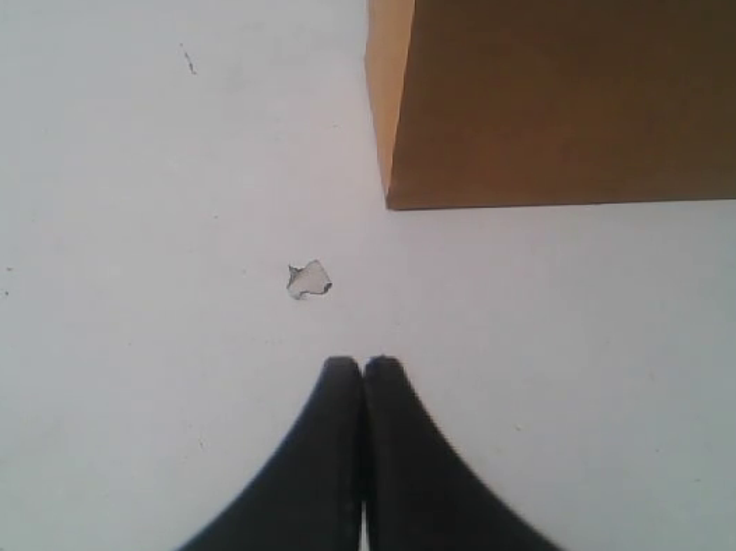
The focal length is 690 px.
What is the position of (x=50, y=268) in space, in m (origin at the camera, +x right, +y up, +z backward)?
(-0.157, 0.004, -0.340)

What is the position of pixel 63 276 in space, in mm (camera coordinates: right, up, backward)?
(-149, -1, -337)

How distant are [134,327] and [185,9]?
1.142 ft

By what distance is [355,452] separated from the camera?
90 mm

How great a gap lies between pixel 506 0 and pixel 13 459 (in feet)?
0.864

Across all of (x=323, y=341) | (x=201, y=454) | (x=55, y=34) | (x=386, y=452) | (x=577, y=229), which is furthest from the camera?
(x=55, y=34)

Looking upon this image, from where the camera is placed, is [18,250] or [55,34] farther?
[55,34]

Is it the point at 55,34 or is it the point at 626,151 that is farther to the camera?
the point at 55,34

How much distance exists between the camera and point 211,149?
414 millimetres

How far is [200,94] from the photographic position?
1.515 ft

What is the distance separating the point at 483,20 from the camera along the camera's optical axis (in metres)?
0.279

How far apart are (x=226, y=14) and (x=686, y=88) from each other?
1.226 ft

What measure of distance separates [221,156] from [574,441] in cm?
25.4

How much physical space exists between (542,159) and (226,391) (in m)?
0.191

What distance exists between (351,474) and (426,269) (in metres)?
0.265

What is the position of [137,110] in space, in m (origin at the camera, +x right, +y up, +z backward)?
(-0.152, 0.108, -0.444)

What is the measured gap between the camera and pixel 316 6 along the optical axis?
0.568m

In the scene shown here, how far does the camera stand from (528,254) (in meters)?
0.357

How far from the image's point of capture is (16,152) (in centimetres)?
40.7

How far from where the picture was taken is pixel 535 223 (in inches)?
14.73

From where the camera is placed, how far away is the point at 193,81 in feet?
1.550

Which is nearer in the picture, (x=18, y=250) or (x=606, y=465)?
(x=606, y=465)

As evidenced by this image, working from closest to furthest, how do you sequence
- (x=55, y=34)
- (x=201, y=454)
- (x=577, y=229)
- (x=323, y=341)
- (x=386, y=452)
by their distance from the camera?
(x=386, y=452) < (x=201, y=454) < (x=323, y=341) < (x=577, y=229) < (x=55, y=34)
